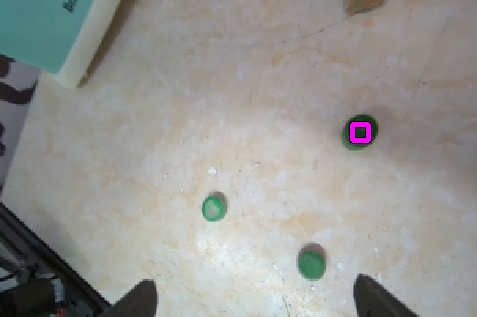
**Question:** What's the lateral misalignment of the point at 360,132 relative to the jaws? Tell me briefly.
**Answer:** Close to 108 millimetres to the right.

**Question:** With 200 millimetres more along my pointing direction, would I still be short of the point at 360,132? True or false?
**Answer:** False

